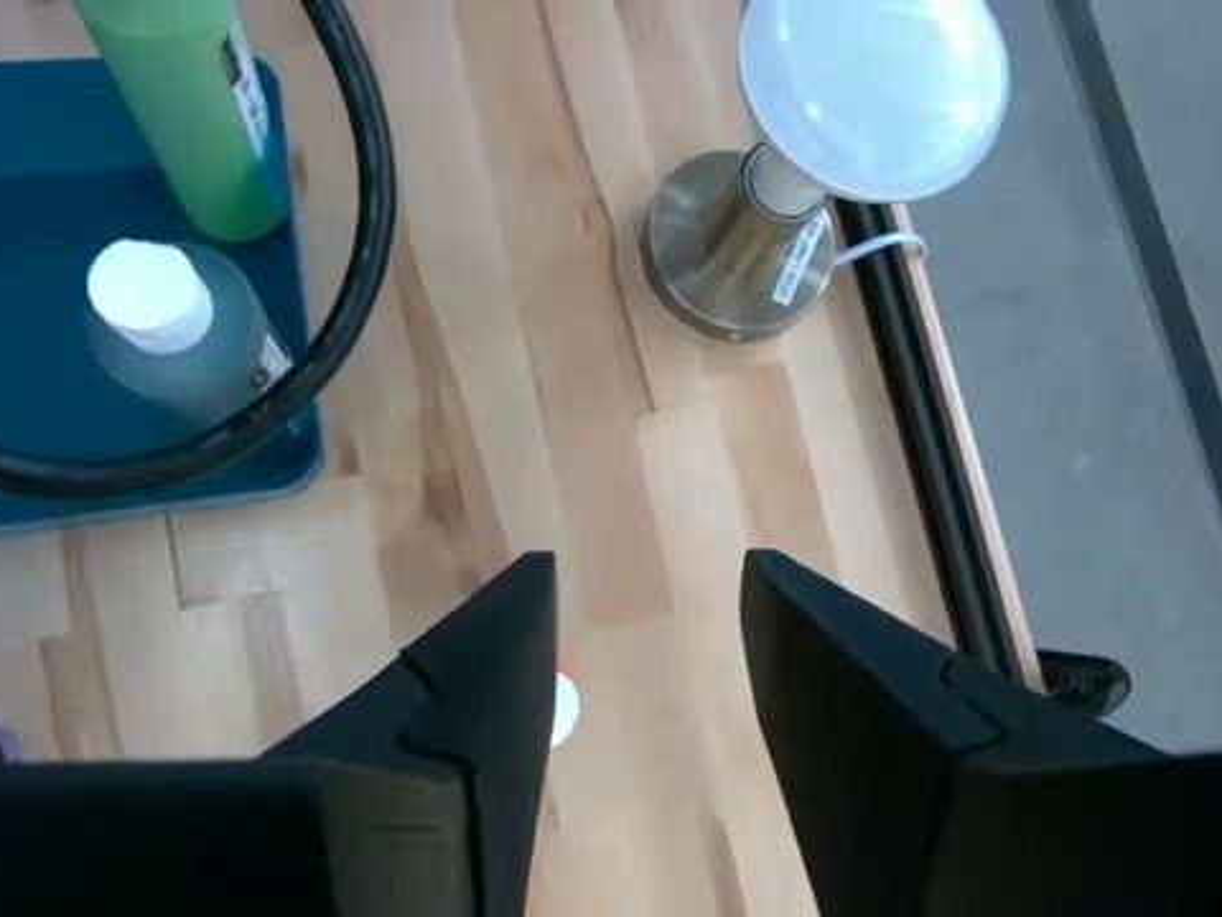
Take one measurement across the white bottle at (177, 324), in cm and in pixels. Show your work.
Actual size ~ 4.9 cm
Endpoints: (108, 370), (246, 279)
Size in pixels = sqrt((246 - 108)**2 + (370 - 279)**2) = 165 px
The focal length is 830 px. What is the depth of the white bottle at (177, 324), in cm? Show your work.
Distance from the camera = focal length * actual size / size in pixels = 830 * 4.9 / 165 = 24.6 cm
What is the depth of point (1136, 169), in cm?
159.3
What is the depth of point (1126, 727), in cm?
137.2
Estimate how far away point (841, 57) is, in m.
0.27
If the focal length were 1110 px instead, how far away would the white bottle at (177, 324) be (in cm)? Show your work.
Distance from the camera = focal length * actual size / size in pixels = 1110 * 4.9 / 165 = 33.0 cm
